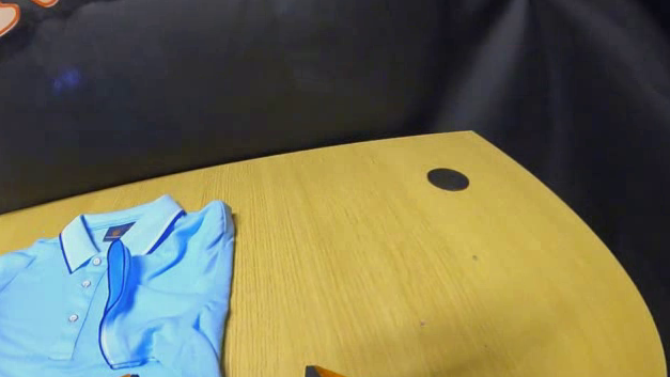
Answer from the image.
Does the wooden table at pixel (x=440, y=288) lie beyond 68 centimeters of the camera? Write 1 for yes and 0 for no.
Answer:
0
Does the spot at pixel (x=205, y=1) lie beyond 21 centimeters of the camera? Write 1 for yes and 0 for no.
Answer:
1
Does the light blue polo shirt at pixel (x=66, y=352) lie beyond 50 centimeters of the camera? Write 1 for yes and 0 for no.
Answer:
0
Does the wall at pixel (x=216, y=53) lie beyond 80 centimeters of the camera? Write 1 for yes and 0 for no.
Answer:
0
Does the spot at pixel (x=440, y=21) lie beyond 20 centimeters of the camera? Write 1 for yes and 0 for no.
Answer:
1
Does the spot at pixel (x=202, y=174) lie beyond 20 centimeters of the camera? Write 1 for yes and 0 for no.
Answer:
1
